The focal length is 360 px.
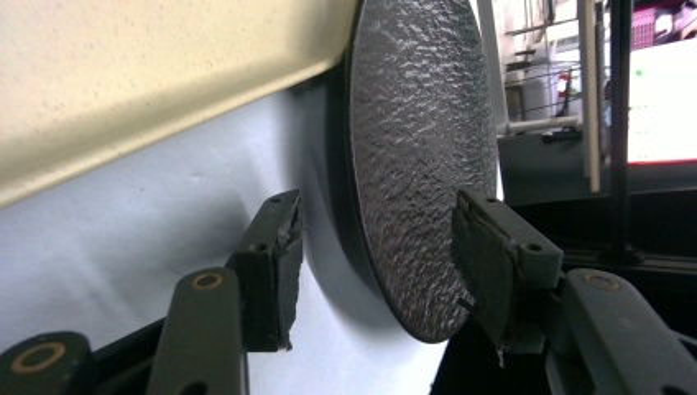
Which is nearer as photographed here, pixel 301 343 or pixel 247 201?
pixel 247 201

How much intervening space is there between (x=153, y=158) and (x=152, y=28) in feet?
0.10

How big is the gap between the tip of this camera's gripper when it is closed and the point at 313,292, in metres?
0.05

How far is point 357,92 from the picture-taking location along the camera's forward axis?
0.14m

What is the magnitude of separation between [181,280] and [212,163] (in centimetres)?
4.5

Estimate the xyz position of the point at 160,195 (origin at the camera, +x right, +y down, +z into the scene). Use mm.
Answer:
(-47, -1, 90)

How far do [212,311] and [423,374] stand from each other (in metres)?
0.22

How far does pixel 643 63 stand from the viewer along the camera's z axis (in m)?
1.46

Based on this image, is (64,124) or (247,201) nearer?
(64,124)

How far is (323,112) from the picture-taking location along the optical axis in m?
0.14

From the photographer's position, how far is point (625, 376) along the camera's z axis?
0.154 feet

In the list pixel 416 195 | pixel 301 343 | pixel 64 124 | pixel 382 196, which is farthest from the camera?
pixel 416 195

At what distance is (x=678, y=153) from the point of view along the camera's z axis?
1487mm

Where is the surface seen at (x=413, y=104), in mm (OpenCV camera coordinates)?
(36, -50, 194)

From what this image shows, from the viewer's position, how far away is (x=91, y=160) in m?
0.07

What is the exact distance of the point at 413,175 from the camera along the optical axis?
19.4cm

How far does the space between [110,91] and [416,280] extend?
0.517ft

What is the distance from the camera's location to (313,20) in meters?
0.13

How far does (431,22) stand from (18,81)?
194mm

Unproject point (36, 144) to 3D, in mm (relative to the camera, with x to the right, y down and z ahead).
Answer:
(-59, -10, 68)

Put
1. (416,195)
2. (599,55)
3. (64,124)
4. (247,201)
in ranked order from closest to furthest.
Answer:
1. (64,124)
2. (247,201)
3. (416,195)
4. (599,55)

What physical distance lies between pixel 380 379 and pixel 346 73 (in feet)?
0.51

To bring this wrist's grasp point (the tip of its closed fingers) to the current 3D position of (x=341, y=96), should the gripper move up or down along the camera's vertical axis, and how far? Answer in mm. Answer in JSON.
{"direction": "up", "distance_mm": 48}

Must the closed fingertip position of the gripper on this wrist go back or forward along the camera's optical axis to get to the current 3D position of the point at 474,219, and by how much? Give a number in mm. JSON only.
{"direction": "back", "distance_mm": 24}

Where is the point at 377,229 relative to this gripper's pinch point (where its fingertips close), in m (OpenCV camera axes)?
(0.004, 0.008, 0.046)

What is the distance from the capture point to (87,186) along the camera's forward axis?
3.01 inches
